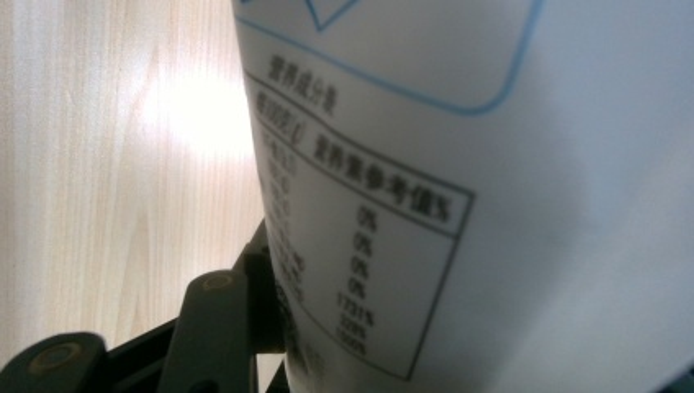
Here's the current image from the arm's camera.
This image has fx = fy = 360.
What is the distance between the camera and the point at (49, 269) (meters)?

The distance from the camera to the point at (49, 269) is 0.135 meters.

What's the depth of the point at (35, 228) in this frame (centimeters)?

The camera is separated from the point at (35, 228) by 12.8 centimeters.

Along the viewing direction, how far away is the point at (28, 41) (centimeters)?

From the lens, the point at (28, 41) is about 11.9 centimeters away.

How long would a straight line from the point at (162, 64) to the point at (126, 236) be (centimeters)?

The distance separating the point at (162, 64) and the point at (126, 236) is roughly 9.1 centimeters.

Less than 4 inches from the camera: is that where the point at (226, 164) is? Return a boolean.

false

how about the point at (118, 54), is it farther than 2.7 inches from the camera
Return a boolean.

true

